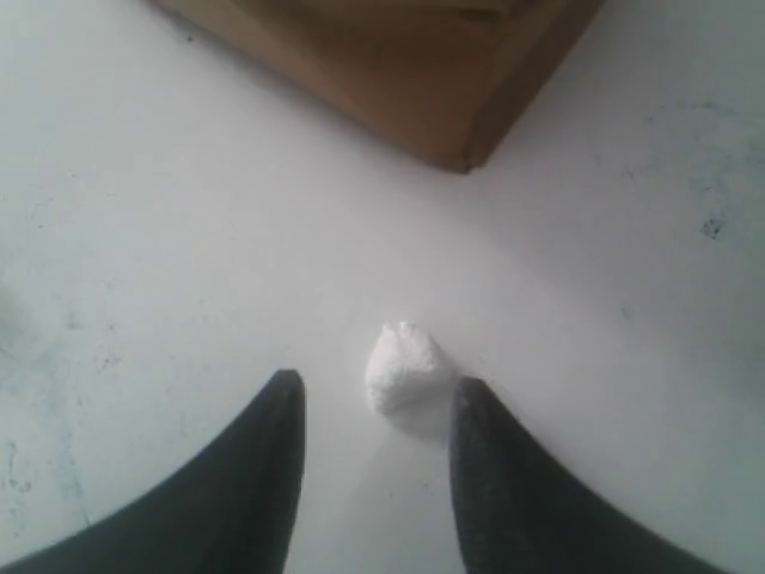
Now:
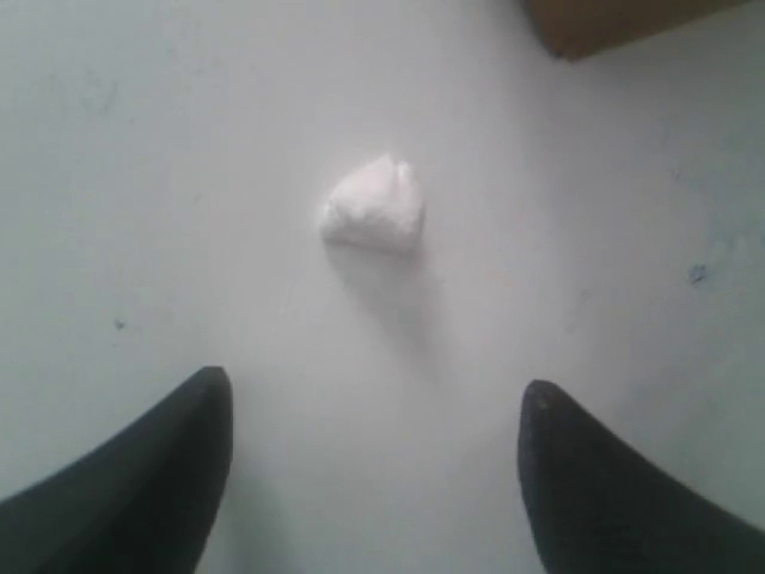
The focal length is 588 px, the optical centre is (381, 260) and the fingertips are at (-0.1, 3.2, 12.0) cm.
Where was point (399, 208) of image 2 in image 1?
[414, 357]
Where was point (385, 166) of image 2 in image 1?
[388, 334]
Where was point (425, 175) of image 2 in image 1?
[425, 317]
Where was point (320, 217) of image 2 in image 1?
[369, 400]
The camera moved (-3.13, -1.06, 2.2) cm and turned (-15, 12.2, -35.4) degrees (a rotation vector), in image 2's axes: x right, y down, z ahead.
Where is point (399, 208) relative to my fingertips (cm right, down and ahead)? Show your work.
Same point in image 1: (414, 357)
Lens distortion: small
Without the rotation = (414, 357) rotated by (15, -12.2, 35.4) degrees = (279, 174)
Parallax in x = 279 − 399 = -120 px
Pixels from centre = 279 − 381 = -102 px
Depth = (focal length × move right − pixels from centre × move ahead) ÷ parallax = (588 × (-3.13) − (-102) × 2.2) ÷ (-120) = (-1840.44 − (-224.4)) ÷ (-120) = -1616.04 ÷ (-120) = 13.5 cm
Right of the camera = (x − centre x) × depth ÷ focal length = (399 − 381) × 13.5 ÷ 588 = 0.4 cm
Down from the camera = (y − centre y) × depth ÷ focal length = (208 − 260) × 13.5 ÷ 588 = -1.2 cm
Offset = (right, down, depth) − fingertips = (0.4, -1.2, 13.5) − (-0.1, 3.2, 12.0) = (0.5, -4.4, 1.5) cm
Between the fingers? no
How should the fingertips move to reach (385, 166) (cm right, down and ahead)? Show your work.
Same point in image 1: (388, 334)
Lens distortion: small
Without the rotation = (388, 334) rotated by (15, -12.2, 35.4) degrees = (270, 140)
Parallax in x = 270 − 385 = -115 px
Pixels from centre = 270 − 381 = -111 px
Depth = (focal length × move right − pixels from centre × move ahead) ÷ parallax = (588 × (-3.13) − (-111) × 2.2) ÷ (-115) = (-1840.44 − (-244.2)) ÷ (-115) = -1596.24 ÷ (-115) = 13.9 cm
Right of the camera = (x − centre x) × depth ÷ focal length = (385 − 381) × 13.9 ÷ 588 = 0.1 cm
Down from the camera = (y − centre y) × depth ÷ focal length = (166 − 260) × 13.9 ÷ 588 = -2.2 cm
Offset = (right, down, depth) − fingertips = (0.1, -2.2, 13.9) − (-0.1, 3.2, 12.0) = (0.2, -5.4, 1.9) cm
Between the fingers? no
